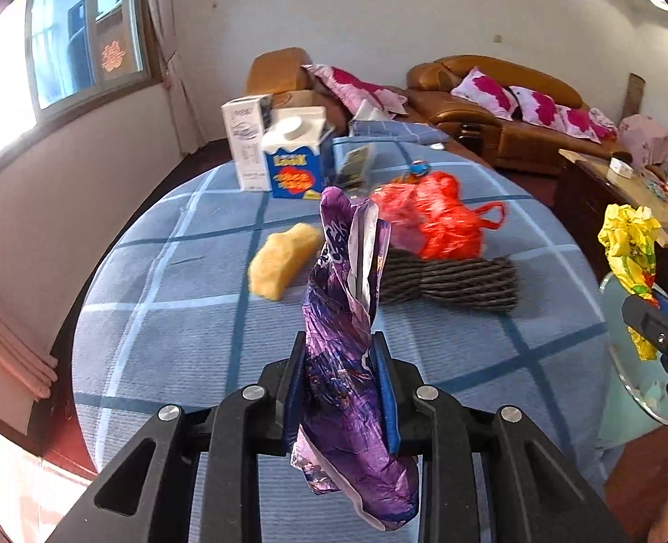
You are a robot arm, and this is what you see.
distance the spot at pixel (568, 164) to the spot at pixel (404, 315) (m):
1.53
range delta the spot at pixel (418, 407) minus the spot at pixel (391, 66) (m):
-1.88
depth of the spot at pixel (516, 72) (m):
1.64
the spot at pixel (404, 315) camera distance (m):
0.21
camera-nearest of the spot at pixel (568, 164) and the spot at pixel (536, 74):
spot at pixel (568, 164)
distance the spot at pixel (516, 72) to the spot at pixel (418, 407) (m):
2.88
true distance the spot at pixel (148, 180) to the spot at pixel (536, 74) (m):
3.41
